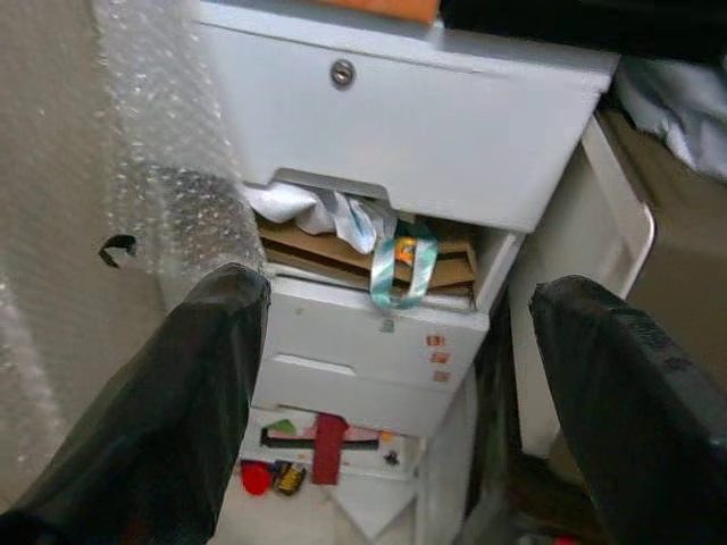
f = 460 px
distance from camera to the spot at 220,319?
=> 2.8 in.
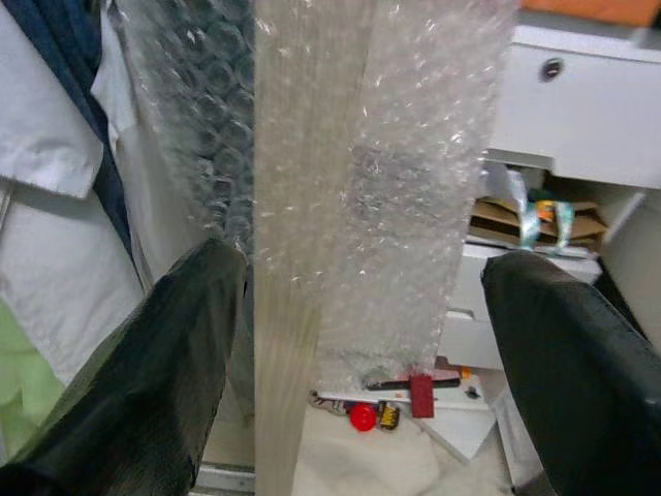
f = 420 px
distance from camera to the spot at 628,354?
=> 2.4 in.
